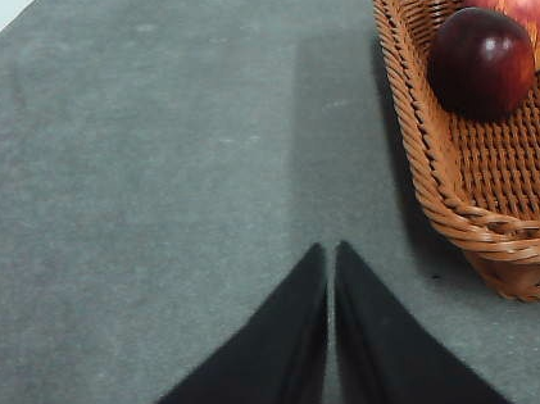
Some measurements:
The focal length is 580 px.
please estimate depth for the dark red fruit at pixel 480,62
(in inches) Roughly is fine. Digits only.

13

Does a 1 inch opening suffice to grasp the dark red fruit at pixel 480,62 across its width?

nope

